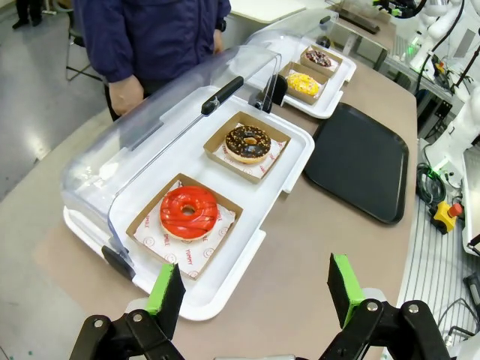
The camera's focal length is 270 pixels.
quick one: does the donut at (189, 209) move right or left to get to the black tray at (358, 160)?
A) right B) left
A
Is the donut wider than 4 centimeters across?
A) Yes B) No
A
